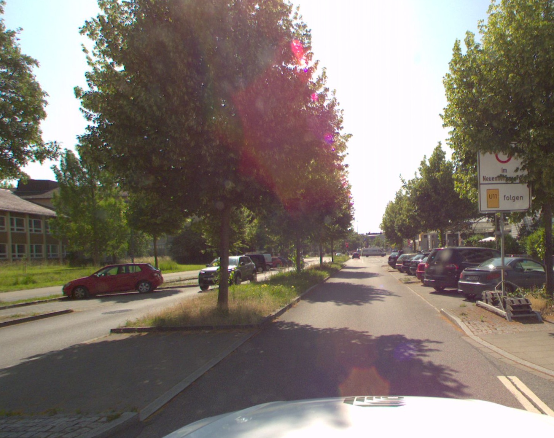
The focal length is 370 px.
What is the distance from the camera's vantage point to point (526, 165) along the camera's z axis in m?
7.17

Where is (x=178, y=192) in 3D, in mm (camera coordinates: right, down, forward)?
(-1975, -517, 8832)

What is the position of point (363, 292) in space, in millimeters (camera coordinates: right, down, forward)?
(3196, 2646, 13082)

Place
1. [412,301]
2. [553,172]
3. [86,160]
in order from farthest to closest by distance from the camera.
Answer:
[412,301]
[86,160]
[553,172]

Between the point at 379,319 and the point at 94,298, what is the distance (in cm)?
1442

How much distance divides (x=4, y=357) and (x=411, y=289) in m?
11.3

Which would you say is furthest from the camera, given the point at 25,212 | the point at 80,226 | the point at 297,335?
the point at 25,212

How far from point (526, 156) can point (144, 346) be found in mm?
8516

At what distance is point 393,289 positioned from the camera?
44.7 ft

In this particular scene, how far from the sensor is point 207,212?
9778mm

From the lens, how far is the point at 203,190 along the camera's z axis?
9.03 m

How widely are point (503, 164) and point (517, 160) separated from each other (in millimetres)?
338

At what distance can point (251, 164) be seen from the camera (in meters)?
8.04

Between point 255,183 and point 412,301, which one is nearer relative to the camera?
point 255,183

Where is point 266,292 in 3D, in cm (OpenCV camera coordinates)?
(-19, 198, 1033)

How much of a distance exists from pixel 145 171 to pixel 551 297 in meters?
9.37

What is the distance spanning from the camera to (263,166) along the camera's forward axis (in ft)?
28.0

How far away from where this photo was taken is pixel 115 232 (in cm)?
4554

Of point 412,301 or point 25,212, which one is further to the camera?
point 25,212

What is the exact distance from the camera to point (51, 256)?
6592 cm

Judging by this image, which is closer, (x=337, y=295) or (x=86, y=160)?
(x=86, y=160)

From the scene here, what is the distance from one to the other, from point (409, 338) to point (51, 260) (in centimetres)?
6933

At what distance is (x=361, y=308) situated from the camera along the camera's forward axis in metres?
9.48
